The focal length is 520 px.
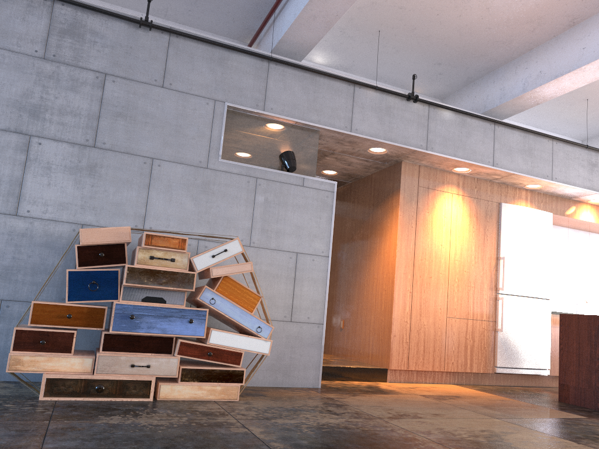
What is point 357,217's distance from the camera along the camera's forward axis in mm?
7423

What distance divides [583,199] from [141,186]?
6210 millimetres

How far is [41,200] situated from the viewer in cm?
438

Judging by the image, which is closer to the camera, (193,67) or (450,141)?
(193,67)

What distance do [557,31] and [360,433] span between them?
4775 mm

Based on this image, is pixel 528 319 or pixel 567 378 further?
pixel 528 319

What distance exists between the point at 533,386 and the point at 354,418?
167 inches

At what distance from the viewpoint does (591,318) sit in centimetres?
548

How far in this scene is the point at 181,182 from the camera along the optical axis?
487 cm

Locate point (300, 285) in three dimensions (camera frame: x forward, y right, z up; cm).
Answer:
(525, -21, -50)

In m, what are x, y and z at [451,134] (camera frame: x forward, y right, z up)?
(6.25, 1.56, 1.22)

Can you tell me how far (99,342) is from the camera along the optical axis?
4131 millimetres

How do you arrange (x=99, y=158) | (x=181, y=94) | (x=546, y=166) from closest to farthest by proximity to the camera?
1. (x=99, y=158)
2. (x=181, y=94)
3. (x=546, y=166)

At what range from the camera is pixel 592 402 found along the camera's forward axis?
5.33m

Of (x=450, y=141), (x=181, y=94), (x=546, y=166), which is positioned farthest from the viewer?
(x=546, y=166)

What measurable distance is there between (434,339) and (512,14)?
378 cm

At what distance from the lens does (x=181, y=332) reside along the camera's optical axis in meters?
4.02

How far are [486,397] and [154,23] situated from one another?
5057mm

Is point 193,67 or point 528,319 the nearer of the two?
point 193,67

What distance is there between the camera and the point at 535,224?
7234mm

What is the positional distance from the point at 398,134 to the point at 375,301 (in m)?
2.13

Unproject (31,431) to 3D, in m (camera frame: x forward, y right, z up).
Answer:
(2.71, -1.52, -1.03)

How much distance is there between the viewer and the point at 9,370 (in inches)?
139
